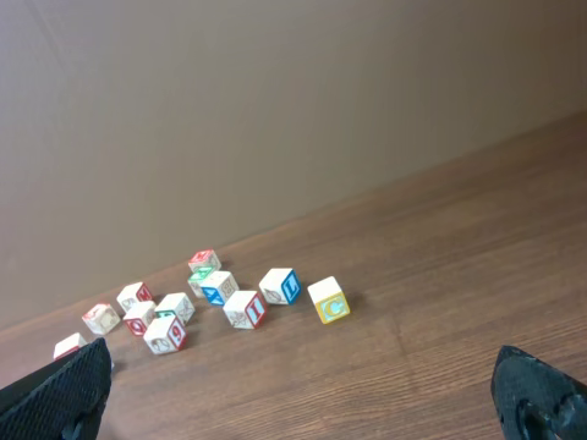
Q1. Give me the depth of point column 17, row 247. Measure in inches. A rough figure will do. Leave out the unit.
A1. 25

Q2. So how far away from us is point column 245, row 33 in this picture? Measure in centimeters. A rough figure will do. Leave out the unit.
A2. 53

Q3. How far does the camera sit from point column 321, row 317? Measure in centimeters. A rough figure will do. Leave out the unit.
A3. 39

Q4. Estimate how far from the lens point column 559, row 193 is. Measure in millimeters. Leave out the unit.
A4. 436

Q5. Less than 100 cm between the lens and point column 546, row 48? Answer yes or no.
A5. yes

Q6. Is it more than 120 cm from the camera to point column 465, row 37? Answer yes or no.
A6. no

